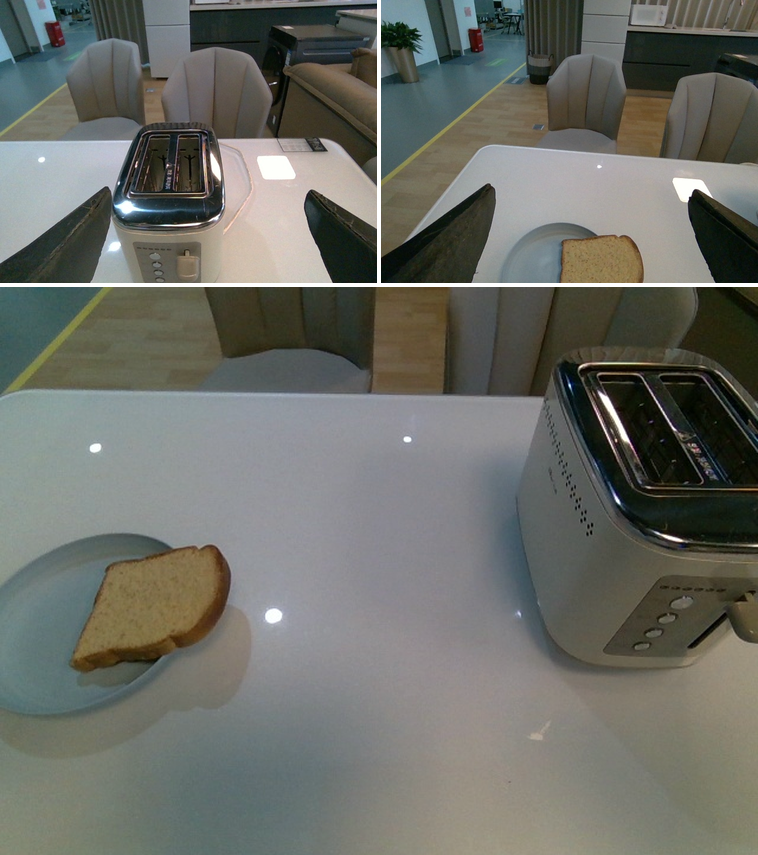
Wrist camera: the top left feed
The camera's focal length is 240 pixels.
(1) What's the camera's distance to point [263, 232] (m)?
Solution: 0.477
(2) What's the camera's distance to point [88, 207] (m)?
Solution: 0.083
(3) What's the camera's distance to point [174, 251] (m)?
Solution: 0.289
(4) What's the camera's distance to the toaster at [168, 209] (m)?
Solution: 0.285
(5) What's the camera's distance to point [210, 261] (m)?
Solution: 0.326
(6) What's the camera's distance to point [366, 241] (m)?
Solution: 0.070
